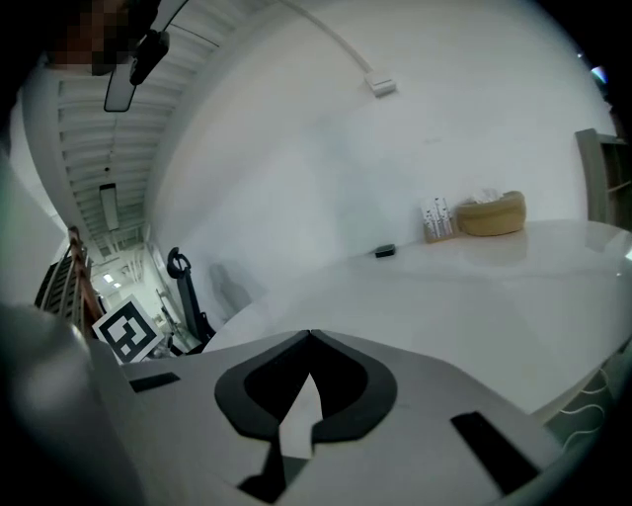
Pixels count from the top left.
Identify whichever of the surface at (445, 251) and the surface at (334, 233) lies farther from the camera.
the surface at (334, 233)
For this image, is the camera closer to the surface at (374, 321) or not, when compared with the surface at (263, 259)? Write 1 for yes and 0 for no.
1
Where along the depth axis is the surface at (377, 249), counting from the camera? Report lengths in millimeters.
506 millimetres
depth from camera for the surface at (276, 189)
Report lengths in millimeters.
621 millimetres
